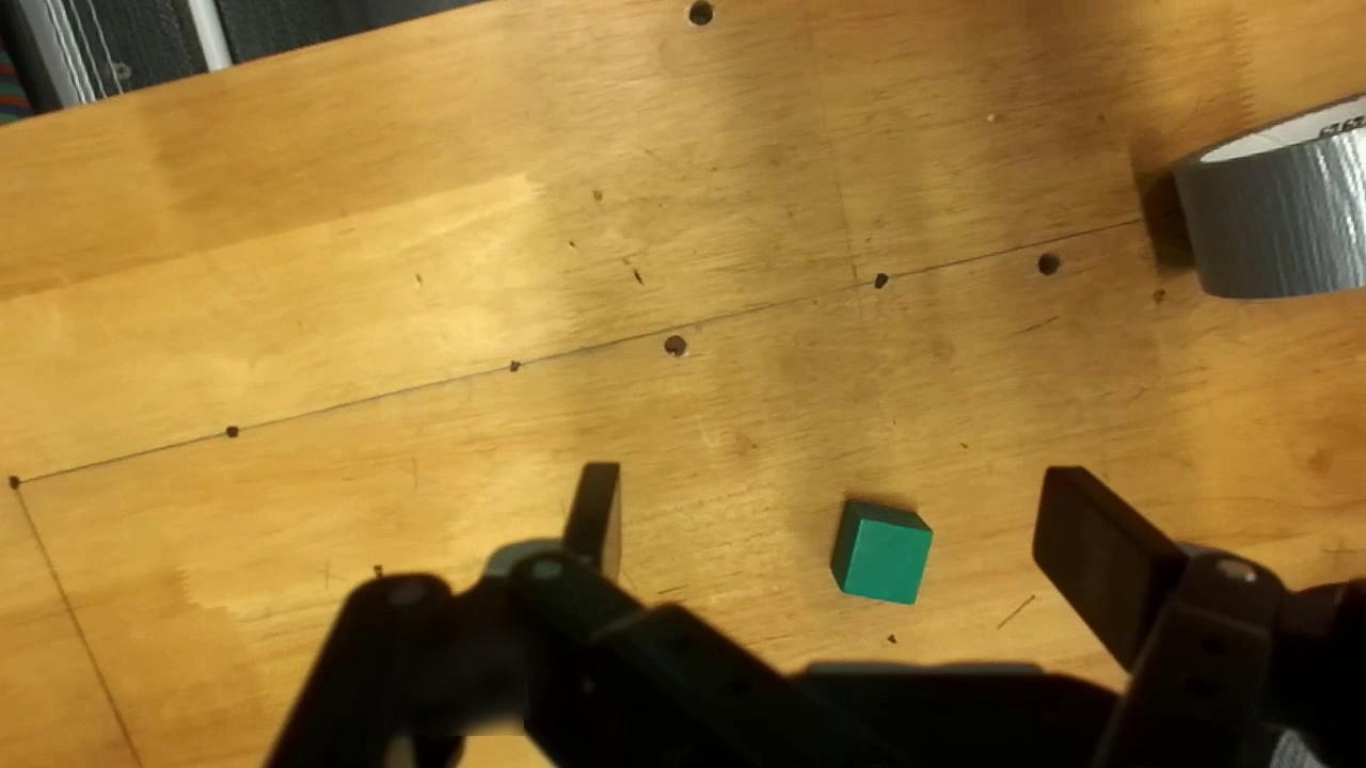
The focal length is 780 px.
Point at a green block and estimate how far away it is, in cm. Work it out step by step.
Pixel: (884, 537)
Endpoints: (836, 543), (926, 561)
Apparent span = √((926 - 836)² + (561 - 543)²) = 92 px
True span ≈ 3.7 cm
Distance from the camera = focal length · true span / apparent span = 780 · 3.7 / 92 = 31.4 cm
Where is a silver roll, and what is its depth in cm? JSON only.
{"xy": [1273, 185], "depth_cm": 25.6}
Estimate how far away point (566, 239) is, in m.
0.33
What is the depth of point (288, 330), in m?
0.33
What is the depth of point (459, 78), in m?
0.31
